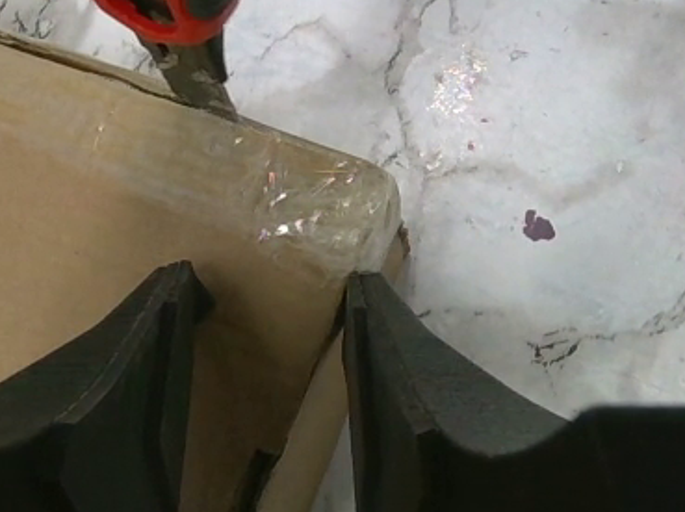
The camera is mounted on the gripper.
Pixel (639, 64) and pixel (149, 290): which of them is farther from the lens?
pixel (639, 64)
How far from the camera would you say pixel (529, 188) is in cm?
20.8
Camera distance of pixel (184, 442) in cm?
13.6
How far away from the viewer does pixel (69, 206) sit in cm?
15.6
how far pixel (69, 206) from pixel (529, 188)
I need it in cm.
12.4
Camera-to-pixel (455, 438) range in cm?
6.6
Distance, pixel (609, 190) to pixel (455, 438) in cm?
15.7
Find the distance between pixel (609, 190) and the camera. I need it in cm.
20.5
